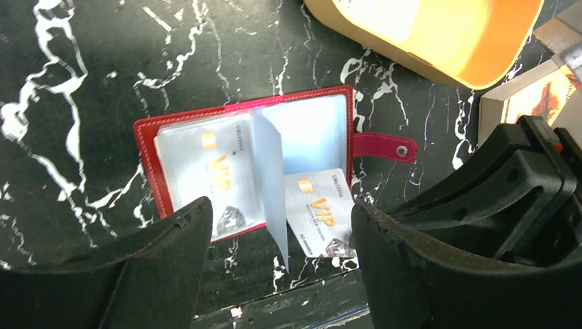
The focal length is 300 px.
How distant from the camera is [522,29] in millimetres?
229

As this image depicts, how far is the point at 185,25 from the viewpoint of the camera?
0.175 m

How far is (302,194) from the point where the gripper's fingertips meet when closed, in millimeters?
55

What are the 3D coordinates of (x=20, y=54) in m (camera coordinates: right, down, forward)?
(-0.137, -0.059, 0.152)

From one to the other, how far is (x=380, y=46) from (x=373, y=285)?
0.511ft

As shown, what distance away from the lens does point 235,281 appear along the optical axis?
263mm

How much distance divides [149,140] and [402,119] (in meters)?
0.210

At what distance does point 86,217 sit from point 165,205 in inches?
1.97

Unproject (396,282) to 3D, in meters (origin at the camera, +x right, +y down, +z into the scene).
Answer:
(0.034, 0.035, 0.089)

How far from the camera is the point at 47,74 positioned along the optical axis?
0.522 ft

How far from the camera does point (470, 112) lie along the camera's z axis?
299 mm

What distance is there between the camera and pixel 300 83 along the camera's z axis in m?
0.218

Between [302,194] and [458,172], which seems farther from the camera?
[302,194]

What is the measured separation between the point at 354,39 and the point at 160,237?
0.590 feet

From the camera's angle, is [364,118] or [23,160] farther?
[364,118]

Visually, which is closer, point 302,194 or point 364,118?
point 302,194

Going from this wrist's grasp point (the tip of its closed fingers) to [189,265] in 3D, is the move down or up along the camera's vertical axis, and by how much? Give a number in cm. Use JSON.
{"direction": "down", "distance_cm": 2.0}

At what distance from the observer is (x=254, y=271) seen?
267 millimetres

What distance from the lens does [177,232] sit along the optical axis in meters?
0.101

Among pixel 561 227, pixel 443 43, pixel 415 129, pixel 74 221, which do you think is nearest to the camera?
pixel 561 227

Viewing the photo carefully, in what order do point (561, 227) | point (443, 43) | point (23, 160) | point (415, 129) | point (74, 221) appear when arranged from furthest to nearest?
1. point (415, 129)
2. point (443, 43)
3. point (74, 221)
4. point (23, 160)
5. point (561, 227)

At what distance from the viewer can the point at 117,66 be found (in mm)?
170

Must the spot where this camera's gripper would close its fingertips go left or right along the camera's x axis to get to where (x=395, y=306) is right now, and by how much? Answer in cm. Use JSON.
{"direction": "right", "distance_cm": 3.6}

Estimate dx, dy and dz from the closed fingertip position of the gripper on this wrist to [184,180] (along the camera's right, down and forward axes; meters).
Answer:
(-0.066, -0.009, 0.050)

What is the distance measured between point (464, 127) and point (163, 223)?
1.016ft

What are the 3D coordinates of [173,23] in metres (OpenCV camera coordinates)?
(-0.066, -0.084, 0.173)
